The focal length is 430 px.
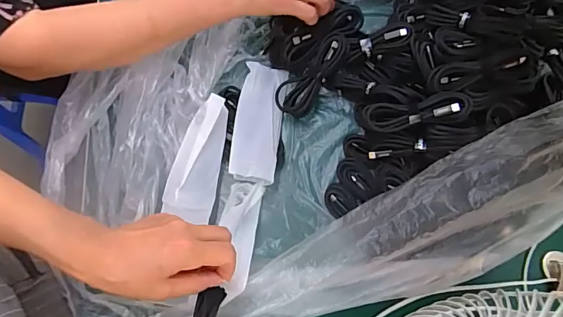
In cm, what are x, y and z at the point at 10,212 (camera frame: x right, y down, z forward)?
(-19.1, 3.8, 30.2)

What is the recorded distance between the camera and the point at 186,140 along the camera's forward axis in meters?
0.47

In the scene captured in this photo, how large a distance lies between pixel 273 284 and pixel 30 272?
0.23m

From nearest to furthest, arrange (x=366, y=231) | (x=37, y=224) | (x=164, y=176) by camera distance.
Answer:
(x=37, y=224)
(x=366, y=231)
(x=164, y=176)

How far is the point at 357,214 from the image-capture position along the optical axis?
425mm

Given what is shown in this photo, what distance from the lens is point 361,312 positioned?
0.46 metres

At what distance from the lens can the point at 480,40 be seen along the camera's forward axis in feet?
1.46

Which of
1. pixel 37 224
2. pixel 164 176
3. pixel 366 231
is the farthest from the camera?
pixel 164 176

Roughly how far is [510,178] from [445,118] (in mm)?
83

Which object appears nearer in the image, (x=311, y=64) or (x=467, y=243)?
(x=467, y=243)

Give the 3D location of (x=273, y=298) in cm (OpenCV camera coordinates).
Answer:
(-0.8, 13.4, 41.1)

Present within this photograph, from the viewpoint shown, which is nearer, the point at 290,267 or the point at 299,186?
the point at 290,267

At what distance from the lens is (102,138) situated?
496 millimetres

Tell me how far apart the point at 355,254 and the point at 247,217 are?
0.405 feet

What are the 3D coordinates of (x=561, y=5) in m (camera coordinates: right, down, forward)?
(0.299, -0.163, 0.458)

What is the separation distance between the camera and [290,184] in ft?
1.64

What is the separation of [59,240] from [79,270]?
2.7 cm

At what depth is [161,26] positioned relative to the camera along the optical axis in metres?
0.45

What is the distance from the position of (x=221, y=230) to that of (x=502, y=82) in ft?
1.06

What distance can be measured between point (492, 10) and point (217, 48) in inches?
12.24

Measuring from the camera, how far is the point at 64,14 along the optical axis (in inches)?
16.50

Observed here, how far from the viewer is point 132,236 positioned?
0.34 m

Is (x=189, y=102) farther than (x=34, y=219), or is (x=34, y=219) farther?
(x=189, y=102)
